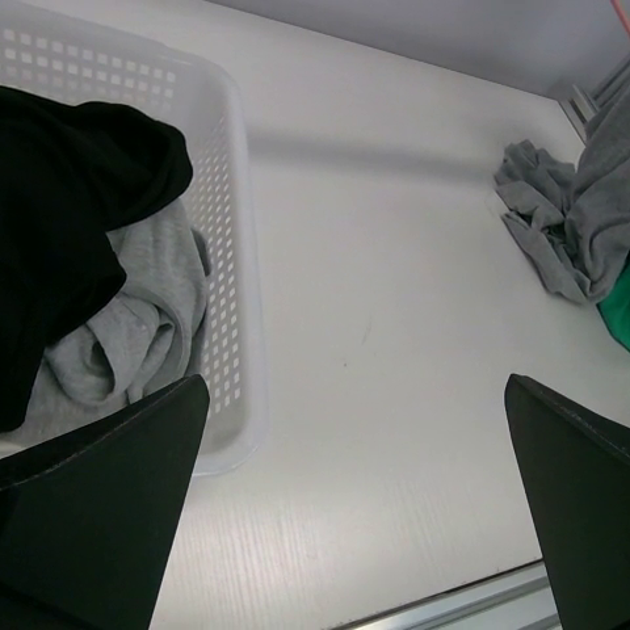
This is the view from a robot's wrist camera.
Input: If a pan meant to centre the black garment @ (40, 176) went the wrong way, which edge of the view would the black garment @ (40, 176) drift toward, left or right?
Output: left
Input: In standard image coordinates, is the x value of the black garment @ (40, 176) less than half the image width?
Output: yes
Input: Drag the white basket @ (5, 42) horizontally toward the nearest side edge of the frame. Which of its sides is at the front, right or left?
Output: left
